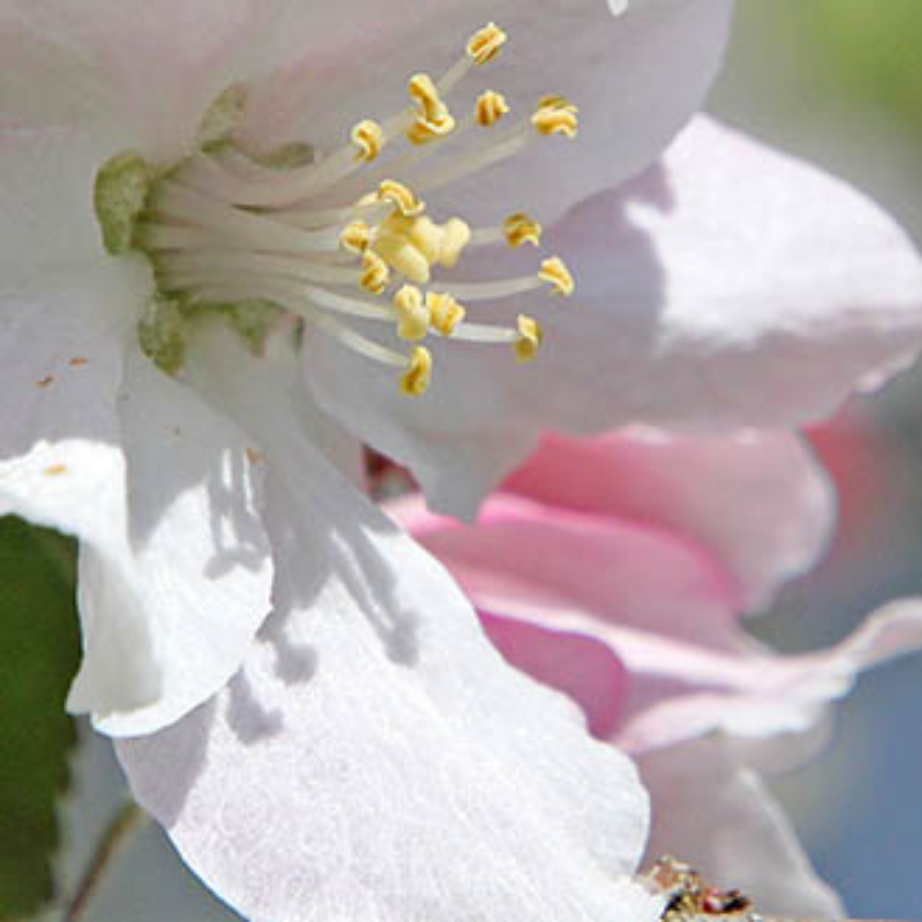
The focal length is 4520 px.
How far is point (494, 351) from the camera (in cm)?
13.0
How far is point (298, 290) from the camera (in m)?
0.126
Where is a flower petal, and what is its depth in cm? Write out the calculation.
Pixel: (668, 318)
Opposite edges: (360, 430), (903, 234)
Size in pixels = sqrt((903 - 360)^2 + (430 - 234)^2) = 577 px
Actual size: about 1.7 cm
Depth = focal length * actual size / size in pixels = 4520 * 1.7 / 577 = 13.3 cm
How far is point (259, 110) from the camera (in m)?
0.123
